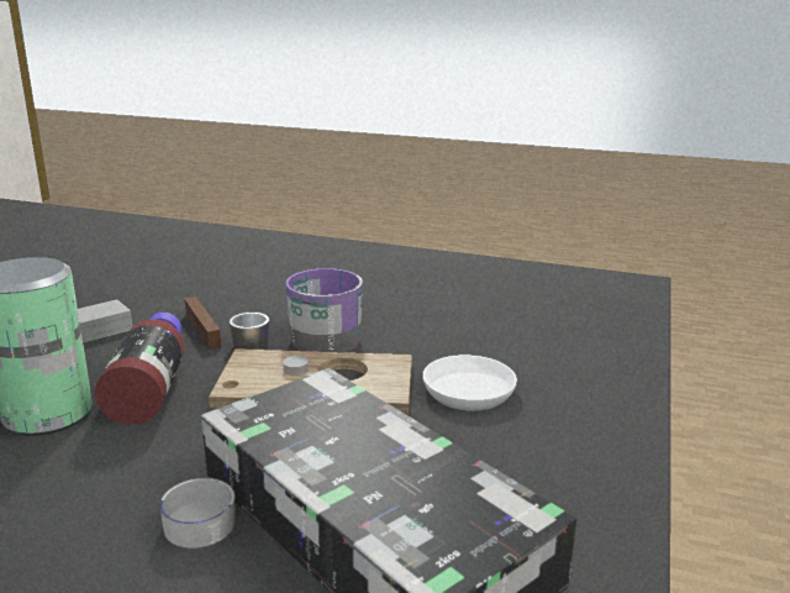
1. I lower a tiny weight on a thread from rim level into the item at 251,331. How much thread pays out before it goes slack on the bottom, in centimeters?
2.0
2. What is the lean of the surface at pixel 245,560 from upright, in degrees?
90
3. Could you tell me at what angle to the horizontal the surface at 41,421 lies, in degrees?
90
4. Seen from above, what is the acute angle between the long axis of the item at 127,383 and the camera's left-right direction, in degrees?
87
